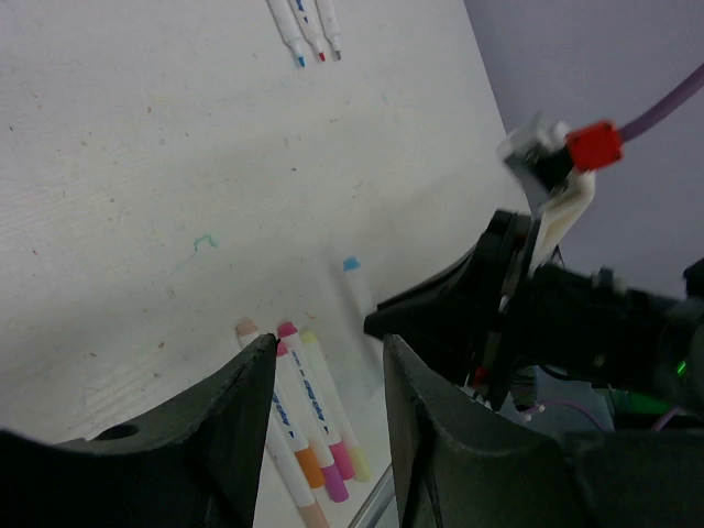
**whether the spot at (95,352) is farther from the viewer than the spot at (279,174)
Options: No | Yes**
No

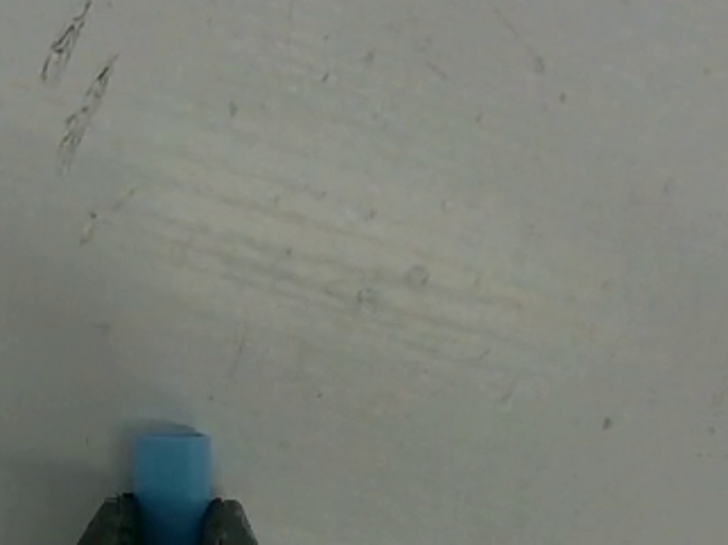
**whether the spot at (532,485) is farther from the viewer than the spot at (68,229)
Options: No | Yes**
Yes

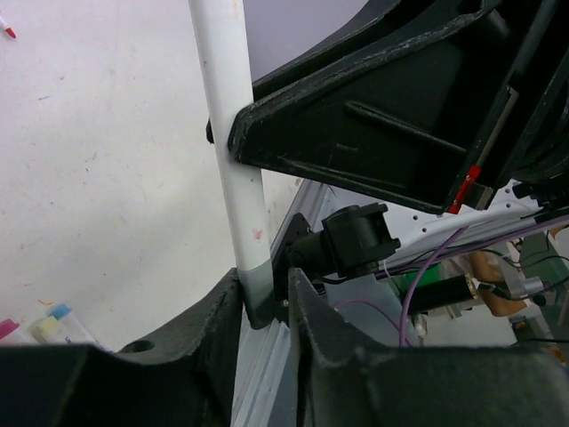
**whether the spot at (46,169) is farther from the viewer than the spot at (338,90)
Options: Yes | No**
Yes

